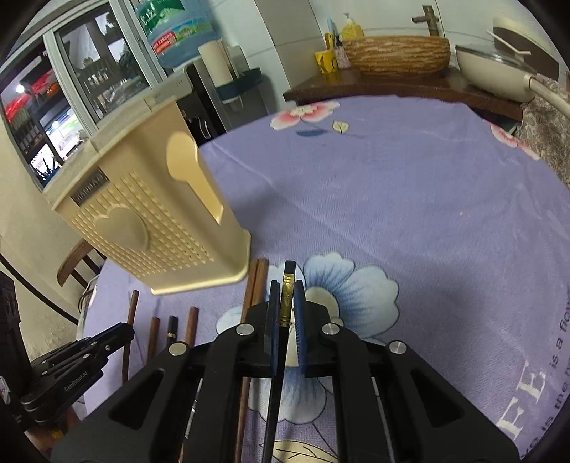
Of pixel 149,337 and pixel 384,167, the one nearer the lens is pixel 149,337.
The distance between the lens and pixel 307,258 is 18.6cm.
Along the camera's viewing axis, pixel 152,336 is 17.5cm out.
